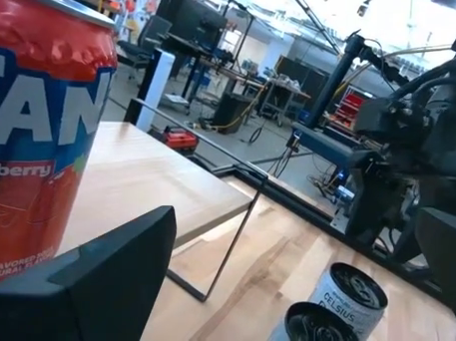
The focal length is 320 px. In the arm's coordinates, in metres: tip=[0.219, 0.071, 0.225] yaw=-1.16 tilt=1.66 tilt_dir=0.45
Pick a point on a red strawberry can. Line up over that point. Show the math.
Red strawberry can: at (16, 152)
Where the gripper would land: below the image
Offset right in the image: about -0.101 m
Offset up in the image: about 0.012 m
Image right, in the arm's axes = (cos(yaw), sin(yaw)) = (cos(-1.16), sin(-1.16)) = (0.399, -0.917)
Image up, in the arm's axes = (-sin(yaw), cos(yaw)) = (0.917, 0.399)
Move = offset right * image right + offset up * image up = -0.101 * (0.399, -0.917) + 0.012 * (0.917, 0.399) = (-0.029, 0.097) m
New position = tip + move = (0.219, 0.071) + (-0.029, 0.097) = (0.190, 0.168) m
Length of the move = sqrt((-0.029)^2 + 0.097^2) = 0.101 m
Lined up already (within 0.02 m)? 0.101 >= 0.02, so no
